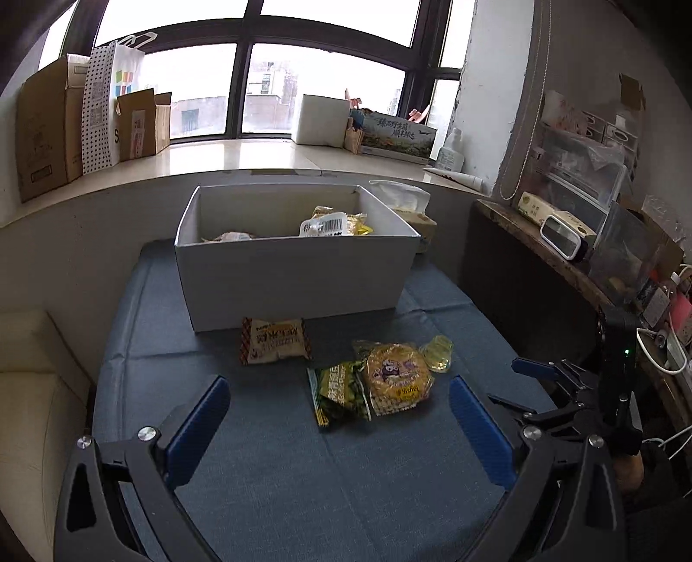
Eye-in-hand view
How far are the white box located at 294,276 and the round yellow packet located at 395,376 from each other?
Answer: ~0.155 m.
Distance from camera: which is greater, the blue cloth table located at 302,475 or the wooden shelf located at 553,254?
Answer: The wooden shelf.
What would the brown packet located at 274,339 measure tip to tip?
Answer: ~0.075 m.
